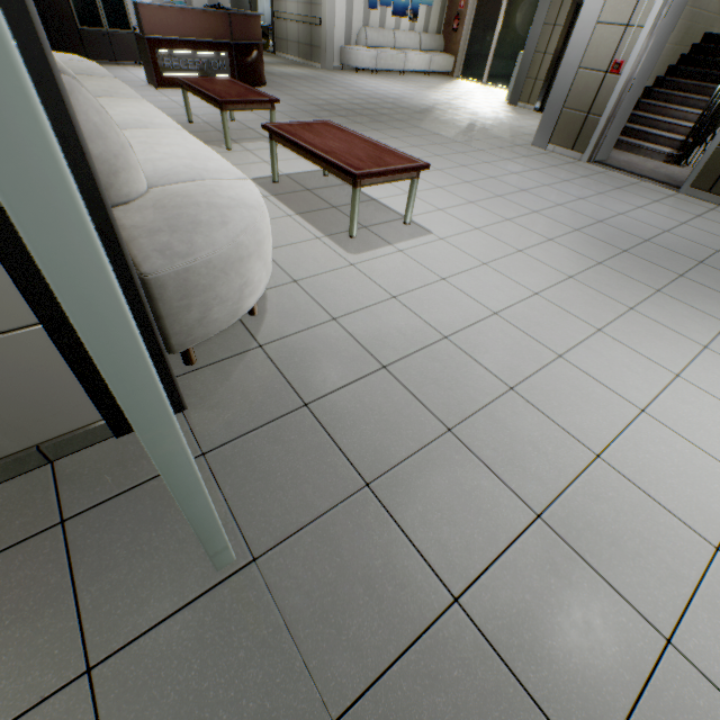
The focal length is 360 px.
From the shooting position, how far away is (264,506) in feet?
4.57

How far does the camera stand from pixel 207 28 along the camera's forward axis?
6785 mm

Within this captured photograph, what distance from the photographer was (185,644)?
1078 mm

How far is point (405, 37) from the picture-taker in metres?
12.3

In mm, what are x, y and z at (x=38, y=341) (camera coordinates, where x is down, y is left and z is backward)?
(-60, 1040, -1166)

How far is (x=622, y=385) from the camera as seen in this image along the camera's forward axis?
208 cm

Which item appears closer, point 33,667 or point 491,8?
point 33,667

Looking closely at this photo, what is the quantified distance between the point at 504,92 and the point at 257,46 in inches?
318

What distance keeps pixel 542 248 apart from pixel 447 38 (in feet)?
47.8

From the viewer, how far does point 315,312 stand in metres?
2.31

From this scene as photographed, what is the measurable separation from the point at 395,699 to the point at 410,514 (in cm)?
54

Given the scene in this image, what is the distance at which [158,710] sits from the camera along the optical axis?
38.4 inches

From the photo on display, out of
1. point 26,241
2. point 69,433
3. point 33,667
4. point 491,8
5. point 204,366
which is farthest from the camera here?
point 491,8

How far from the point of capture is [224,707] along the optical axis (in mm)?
990

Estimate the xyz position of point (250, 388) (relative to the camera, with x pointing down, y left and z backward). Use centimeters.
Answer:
(14, 55, -181)

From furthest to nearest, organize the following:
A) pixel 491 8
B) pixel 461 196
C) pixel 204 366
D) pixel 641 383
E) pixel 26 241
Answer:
pixel 491 8 > pixel 461 196 > pixel 641 383 > pixel 204 366 > pixel 26 241

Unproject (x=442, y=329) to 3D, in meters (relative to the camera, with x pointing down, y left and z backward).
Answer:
(-0.20, -0.53, -2.31)

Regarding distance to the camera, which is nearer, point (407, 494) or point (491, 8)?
point (407, 494)

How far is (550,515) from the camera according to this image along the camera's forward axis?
1.47 meters

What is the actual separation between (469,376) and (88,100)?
7.29 ft

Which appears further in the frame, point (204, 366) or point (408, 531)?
point (204, 366)

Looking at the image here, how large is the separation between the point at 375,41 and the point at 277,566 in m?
15.3

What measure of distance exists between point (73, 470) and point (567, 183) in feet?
19.5
